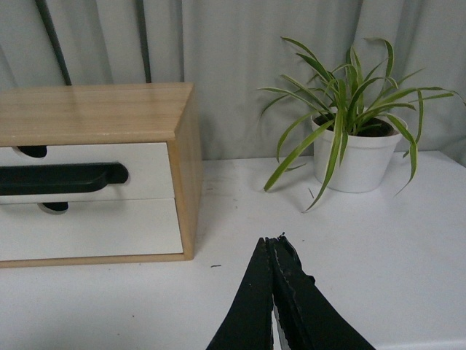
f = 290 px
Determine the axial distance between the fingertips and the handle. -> 21.1 cm
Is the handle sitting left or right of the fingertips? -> left
